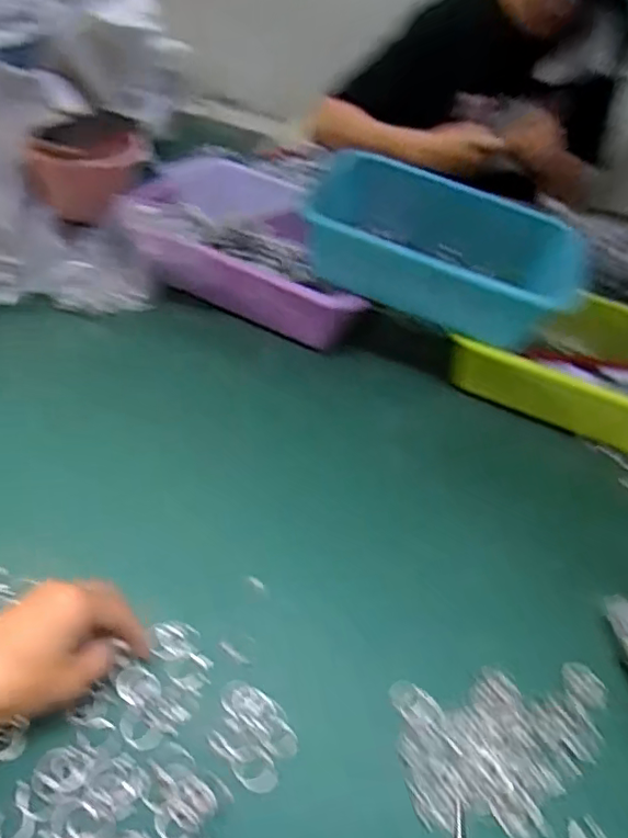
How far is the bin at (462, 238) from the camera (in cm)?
62.9
